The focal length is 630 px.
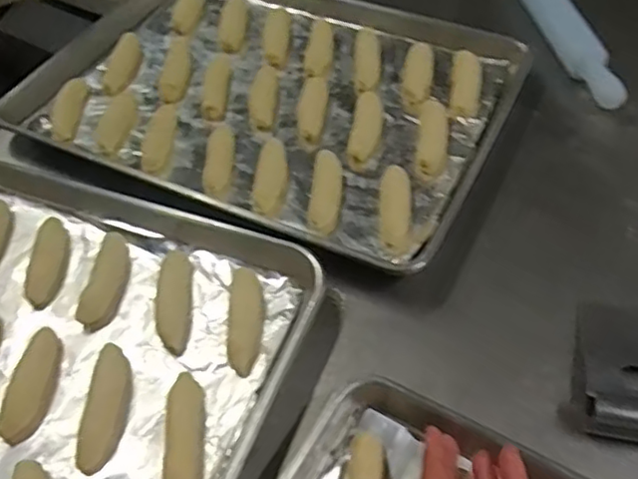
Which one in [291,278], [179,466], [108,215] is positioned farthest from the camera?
[108,215]

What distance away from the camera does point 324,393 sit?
444 mm

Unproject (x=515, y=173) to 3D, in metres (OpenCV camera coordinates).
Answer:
(0.178, -0.060, 0.571)

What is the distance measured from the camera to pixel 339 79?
26.12 inches

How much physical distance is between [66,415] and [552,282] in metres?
0.380

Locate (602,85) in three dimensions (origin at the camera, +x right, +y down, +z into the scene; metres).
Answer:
(0.272, -0.148, 0.606)

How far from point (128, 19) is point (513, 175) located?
46.2cm

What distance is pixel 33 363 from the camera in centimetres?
46.4

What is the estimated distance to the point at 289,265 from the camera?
51.0 centimetres

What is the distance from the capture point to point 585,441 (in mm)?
418

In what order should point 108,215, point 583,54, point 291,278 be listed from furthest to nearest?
1. point 583,54
2. point 108,215
3. point 291,278

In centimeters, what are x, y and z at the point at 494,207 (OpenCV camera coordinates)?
(15.2, -2.8, 54.6)

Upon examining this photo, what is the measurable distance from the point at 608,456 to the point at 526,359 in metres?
0.083

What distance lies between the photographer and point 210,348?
472 mm

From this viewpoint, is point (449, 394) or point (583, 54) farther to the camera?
point (583, 54)

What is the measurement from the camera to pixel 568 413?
0.429m

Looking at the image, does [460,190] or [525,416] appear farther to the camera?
[460,190]

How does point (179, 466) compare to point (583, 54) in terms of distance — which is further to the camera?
point (583, 54)

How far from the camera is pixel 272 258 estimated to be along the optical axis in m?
0.517

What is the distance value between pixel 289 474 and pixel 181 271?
19.4cm

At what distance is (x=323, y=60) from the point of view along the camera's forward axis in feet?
2.226

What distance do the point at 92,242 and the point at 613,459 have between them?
435mm

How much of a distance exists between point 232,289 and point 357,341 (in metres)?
0.105
